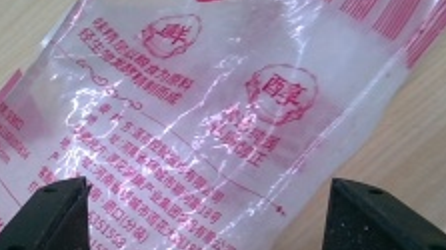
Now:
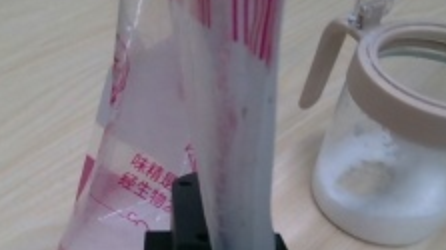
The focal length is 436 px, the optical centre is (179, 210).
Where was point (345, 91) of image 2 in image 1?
out of view
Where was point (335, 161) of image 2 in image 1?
out of view
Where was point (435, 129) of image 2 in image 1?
out of view
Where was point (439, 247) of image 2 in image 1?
out of view
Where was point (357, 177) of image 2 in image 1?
out of view
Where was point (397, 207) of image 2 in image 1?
out of view
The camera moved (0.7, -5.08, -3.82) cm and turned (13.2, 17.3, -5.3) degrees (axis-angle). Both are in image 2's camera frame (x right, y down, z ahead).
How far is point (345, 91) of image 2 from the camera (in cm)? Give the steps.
Same point in image 1: out of view, so can't triangulate
Estimated depth ≈ 21.2 cm
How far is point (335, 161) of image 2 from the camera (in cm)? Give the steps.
Same point in image 1: out of view, so can't triangulate
Estimated depth ≈ 23.2 cm
